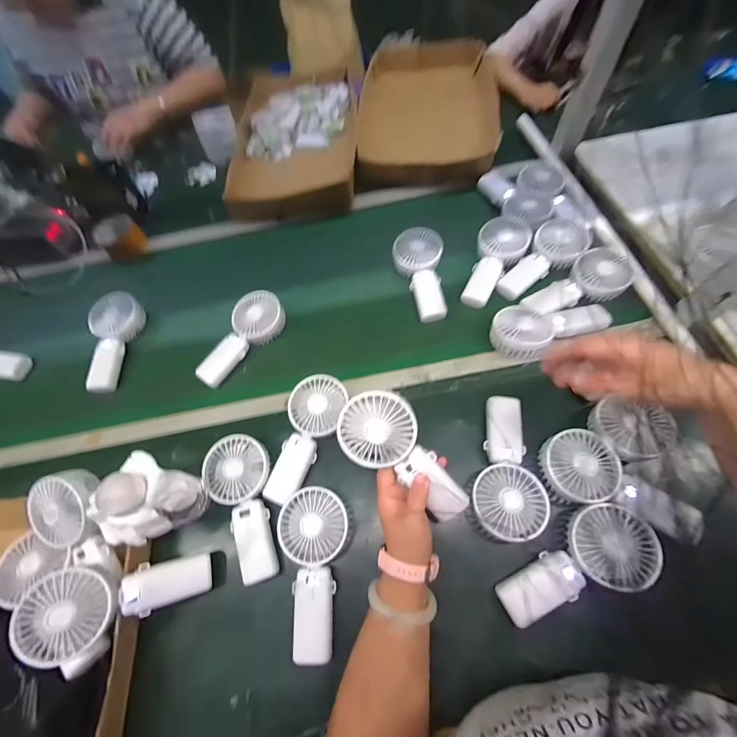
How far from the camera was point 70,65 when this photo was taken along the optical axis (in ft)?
2.627

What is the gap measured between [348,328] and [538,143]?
22.13 inches

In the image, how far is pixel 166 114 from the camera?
0.889m

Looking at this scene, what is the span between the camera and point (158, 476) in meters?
0.358

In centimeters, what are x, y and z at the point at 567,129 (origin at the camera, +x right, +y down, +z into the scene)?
(37.9, -45.4, 64.2)

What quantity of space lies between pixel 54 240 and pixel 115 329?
0.291 meters

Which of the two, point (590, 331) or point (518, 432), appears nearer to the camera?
point (518, 432)

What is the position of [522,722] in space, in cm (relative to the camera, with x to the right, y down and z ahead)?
(11.4, 26.3, 24.3)

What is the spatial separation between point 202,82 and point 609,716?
136.9cm

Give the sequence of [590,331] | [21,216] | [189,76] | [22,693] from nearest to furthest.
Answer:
[22,693] → [590,331] → [21,216] → [189,76]

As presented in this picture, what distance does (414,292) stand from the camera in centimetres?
59.0

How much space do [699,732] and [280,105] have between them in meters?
1.187

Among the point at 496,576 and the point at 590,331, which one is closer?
the point at 496,576

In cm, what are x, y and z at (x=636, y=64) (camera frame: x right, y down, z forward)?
(62.9, -71.2, 79.4)

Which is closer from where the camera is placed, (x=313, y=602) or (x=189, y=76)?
(x=313, y=602)

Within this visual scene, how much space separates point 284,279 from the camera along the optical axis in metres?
0.821

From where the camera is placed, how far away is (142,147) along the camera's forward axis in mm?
886

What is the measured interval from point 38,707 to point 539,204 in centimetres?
97.1

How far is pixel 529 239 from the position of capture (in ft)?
1.929

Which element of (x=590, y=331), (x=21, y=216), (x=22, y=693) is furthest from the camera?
(x=21, y=216)

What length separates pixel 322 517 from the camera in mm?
411

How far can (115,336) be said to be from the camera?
23.07 inches

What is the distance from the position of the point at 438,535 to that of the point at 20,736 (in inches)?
19.05
